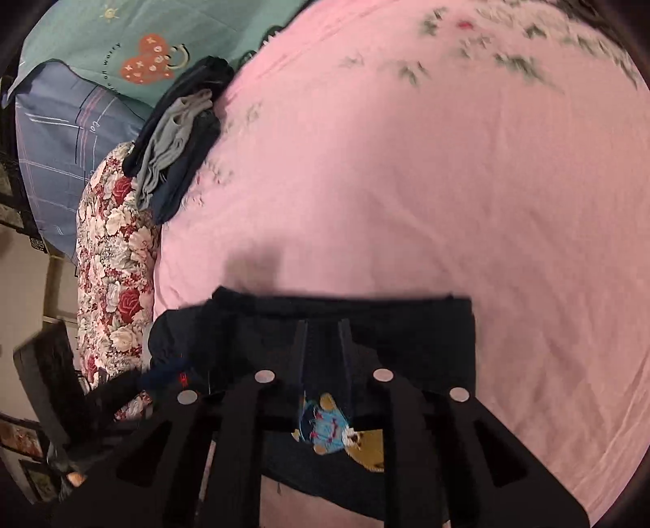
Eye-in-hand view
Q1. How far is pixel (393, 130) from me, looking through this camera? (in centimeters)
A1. Approximately 17.7 cm

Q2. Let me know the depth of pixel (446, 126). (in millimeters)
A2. Approximately 148 mm

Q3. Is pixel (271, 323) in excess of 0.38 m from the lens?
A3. No

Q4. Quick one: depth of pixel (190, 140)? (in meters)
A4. Approximately 0.343 m

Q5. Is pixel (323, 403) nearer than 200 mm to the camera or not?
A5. Yes

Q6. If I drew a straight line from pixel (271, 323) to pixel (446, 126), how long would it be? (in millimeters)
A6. Approximately 202 mm

